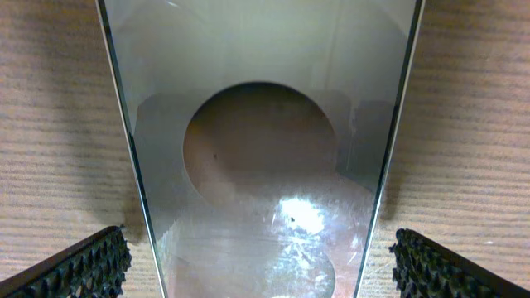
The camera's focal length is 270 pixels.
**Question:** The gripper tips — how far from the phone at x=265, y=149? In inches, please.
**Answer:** 1.4 inches

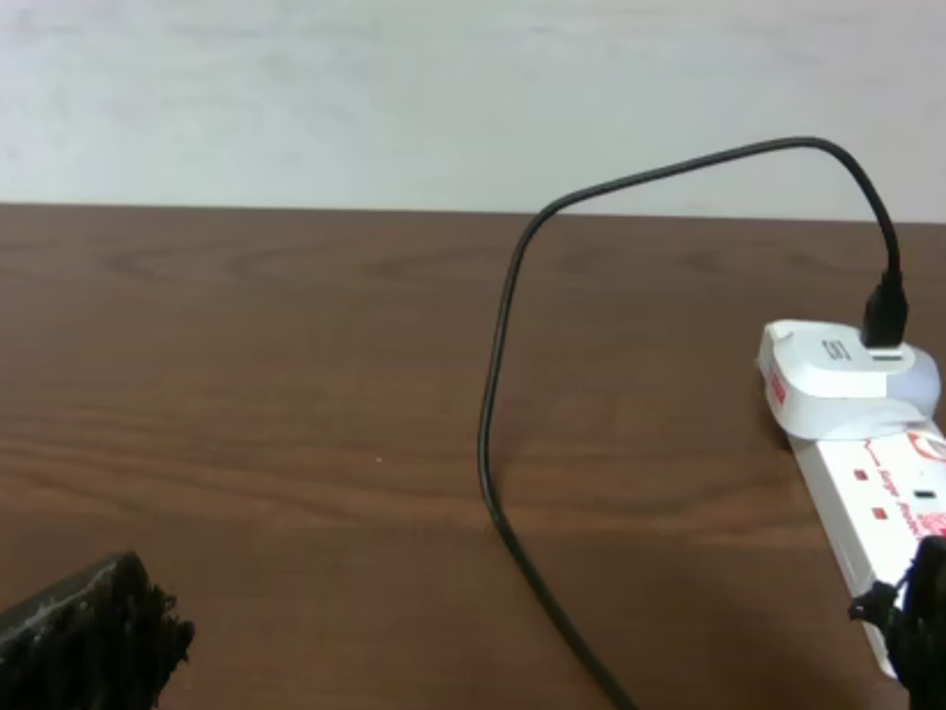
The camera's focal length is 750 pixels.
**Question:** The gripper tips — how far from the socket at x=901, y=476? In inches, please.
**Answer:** 10.5 inches

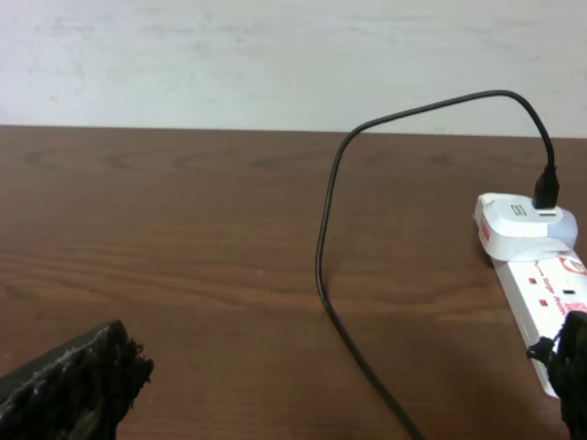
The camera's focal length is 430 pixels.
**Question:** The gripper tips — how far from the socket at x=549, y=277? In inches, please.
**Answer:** 10.6 inches

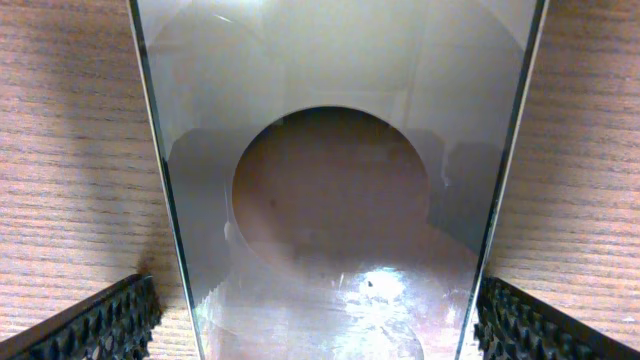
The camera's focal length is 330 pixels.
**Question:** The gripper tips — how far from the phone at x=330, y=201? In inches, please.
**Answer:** 1.3 inches

